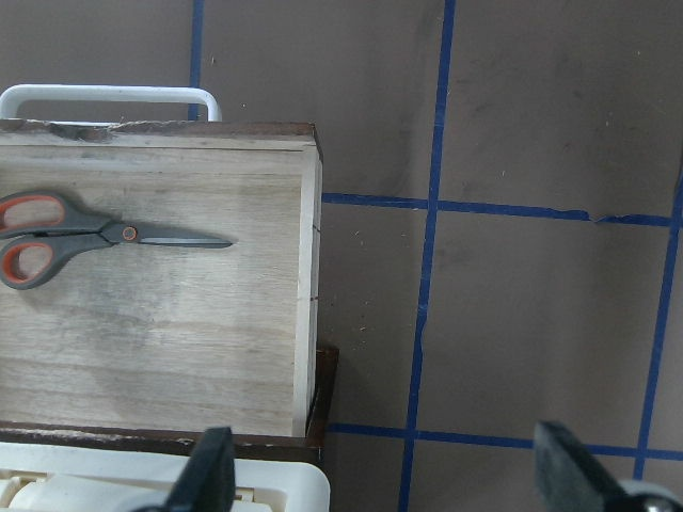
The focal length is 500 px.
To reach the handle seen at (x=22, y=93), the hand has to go left.
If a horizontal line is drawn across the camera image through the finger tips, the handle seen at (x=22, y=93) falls above it.
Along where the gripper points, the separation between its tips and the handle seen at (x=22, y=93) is 9 in.
